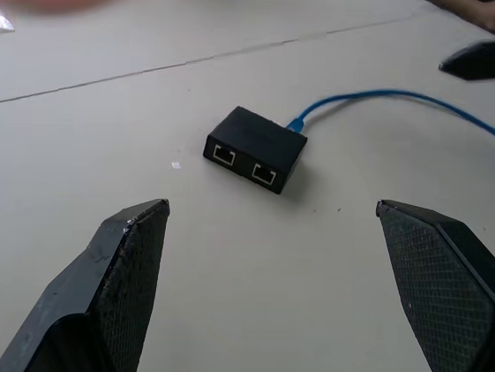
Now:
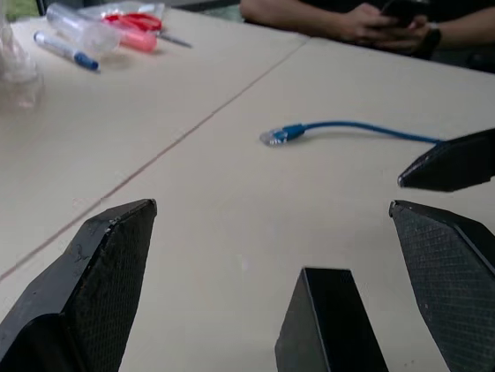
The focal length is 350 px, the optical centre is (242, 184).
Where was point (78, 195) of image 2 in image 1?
[256, 39]
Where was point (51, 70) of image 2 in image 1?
out of view
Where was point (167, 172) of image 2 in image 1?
[307, 48]
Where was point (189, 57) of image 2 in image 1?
out of view
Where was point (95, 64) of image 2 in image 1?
out of view
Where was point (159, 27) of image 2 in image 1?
out of view
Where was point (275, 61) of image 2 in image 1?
[401, 17]
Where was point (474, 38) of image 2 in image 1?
out of view
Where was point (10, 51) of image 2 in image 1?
out of view
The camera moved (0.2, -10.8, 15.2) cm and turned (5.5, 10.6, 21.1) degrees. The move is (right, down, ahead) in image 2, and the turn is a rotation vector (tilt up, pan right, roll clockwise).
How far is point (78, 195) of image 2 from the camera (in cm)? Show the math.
Match in image 1: (256, 39)
Lens distortion: small
Corrected for the turn = (256, 39) rotated by (-5.5, -10.6, -21.1) degrees = (146, 90)
Parallax in y = 90 − 195 = -105 px
Pixels from centre = 90 − 184 = -94 px
Depth = (focal length × move down − pixels from centre × move ahead) ÷ parallax = (350 × (-10.8) − (-94) × 15.2) ÷ (-105) = (-3780 − (-1428.8)) ÷ (-105) = -2351.2 ÷ (-105) = 22.4 cm
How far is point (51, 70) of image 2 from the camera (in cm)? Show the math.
Match in image 1: out of view, so can't triangulate
Depth by eye ≈ 37.8 cm
